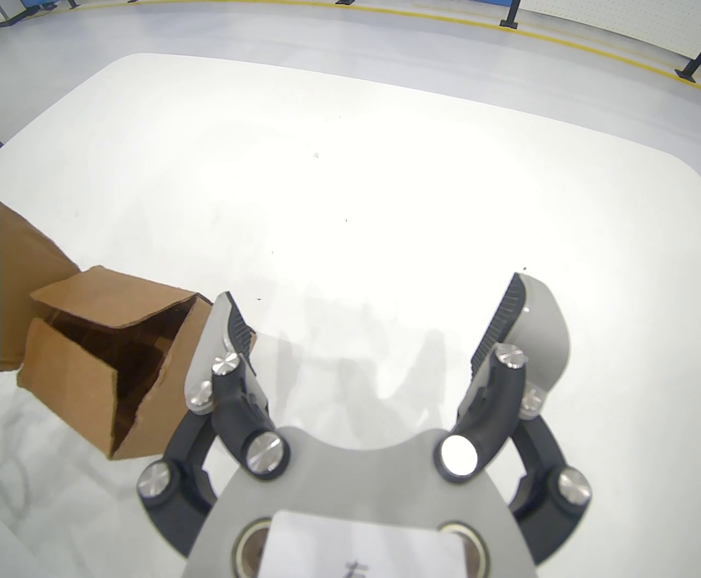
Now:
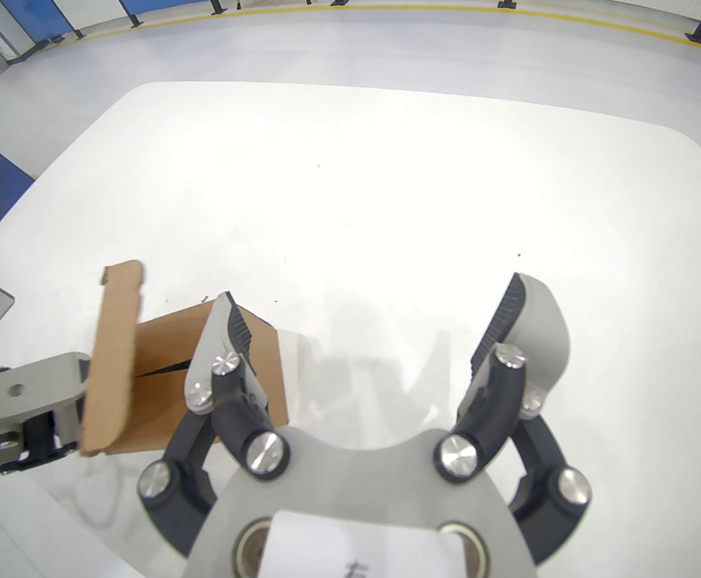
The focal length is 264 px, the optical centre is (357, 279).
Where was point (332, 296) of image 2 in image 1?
[321, 292]
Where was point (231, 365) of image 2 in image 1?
on the gripper
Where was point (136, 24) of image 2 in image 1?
[133, 1]
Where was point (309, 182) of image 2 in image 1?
[304, 171]
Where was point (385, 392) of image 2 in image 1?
[372, 398]
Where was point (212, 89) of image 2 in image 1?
[208, 66]
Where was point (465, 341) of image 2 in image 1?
[457, 348]
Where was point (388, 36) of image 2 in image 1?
[390, 41]
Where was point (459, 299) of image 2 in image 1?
[453, 304]
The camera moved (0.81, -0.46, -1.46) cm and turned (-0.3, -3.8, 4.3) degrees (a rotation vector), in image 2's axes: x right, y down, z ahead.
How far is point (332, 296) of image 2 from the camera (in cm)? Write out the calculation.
Match in image 1: (321, 292)
Lens distortion: small
Corrected for the turn = (321, 292) rotated by (0.3, 3.8, -4.3) degrees = (340, 293)
Disparity in x = 340 - 332 = 8 px, too small to triangulate
Depth by eye ~ 25.1 cm
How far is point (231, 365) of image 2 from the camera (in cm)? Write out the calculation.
Match in image 1: it moves with the camera, so can't triangulate
Depth by eye ~ 8.1 cm
